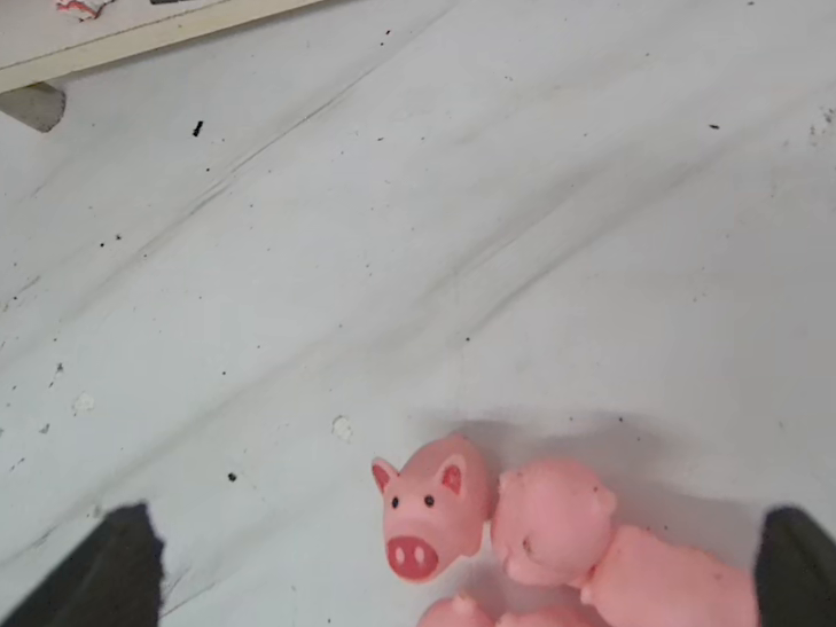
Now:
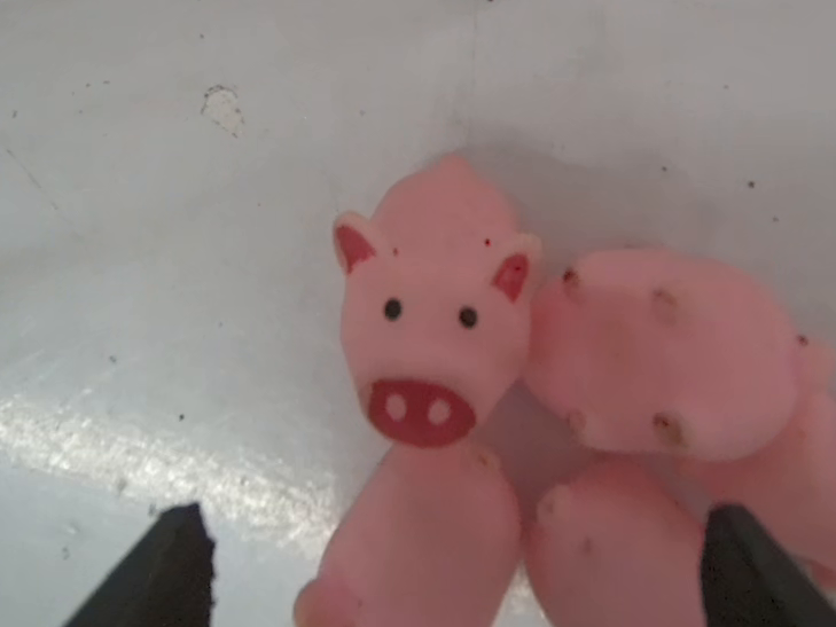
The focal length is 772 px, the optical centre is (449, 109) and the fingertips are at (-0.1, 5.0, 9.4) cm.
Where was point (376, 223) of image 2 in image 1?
[399, 467]
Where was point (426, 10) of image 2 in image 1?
[437, 352]
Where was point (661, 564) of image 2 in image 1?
out of view
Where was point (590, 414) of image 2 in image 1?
[510, 559]
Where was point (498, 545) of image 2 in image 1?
out of view
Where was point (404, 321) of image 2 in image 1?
[400, 507]
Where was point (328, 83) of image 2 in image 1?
[392, 403]
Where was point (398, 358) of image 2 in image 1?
[398, 527]
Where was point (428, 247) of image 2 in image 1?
[418, 470]
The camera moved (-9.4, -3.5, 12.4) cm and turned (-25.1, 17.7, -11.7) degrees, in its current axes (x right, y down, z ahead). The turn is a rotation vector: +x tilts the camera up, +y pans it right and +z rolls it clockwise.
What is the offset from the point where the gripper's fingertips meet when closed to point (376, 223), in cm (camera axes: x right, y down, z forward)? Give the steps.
In image 1: (399, 467)
Lens distortion: small
Without the rotation = (399, 467) rotated by (25.1, -17.7, 11.7) degrees = (123, 77)
Parallax in x = 123 - 376 = -253 px
Pixels from centre = 123 - 449 = -326 px
Depth = (focal length * move right - pixels from centre * move ahead) / parallax = (772 * (-9.4) - (-326) * 12.4) / (-253) = (-7256.8 - (-4042.4)) / (-253) = -3214.4 / (-253) = 12.7 cm
Right of the camera = (x - centre x) * depth / focal length = (376 - 449) * 12.7 / 772 = -1.2 cm
Down from the camera = (y - centre y) * depth / focal length = (223 - 109) * 12.7 / 772 = 1.9 cm
From the fingertips = (right, down, depth) - fingertips = (-1.2, 1.9, 12.7) - (-0.1, 5.0, 9.4) = (-1.1, -3.1, 3.3) cm
Would the fingertips close on that exact spot? no
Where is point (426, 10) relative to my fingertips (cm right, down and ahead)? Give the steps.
In image 1: (437, 352)
Lens distortion: small
Without the rotation = (437, 352) rotated by (25.1, -17.7, 11.7) degrees = (176, -24)
Parallax in x = 176 - 426 = -250 px
Pixels from centre = 176 - 449 = -273 px
Depth = (focal length * move right - pixels from centre * move ahead) / parallax = (772 * (-9.4) - (-273) * 12.4) / (-250) = (-7256.8 - (-3385.2)) / (-250) = -3871.6 / (-250) = 15.5 cm
Right of the camera: about -0.5 cm
Down from the camera: about -1.8 cm
From the fingertips = (right, down, depth) - fingertips = (-0.5, -1.8, 15.5) - (-0.1, 5.0, 9.4) = (-0.4, -6.8, 6.1) cm
Would the fingertips close on that exact spot? no
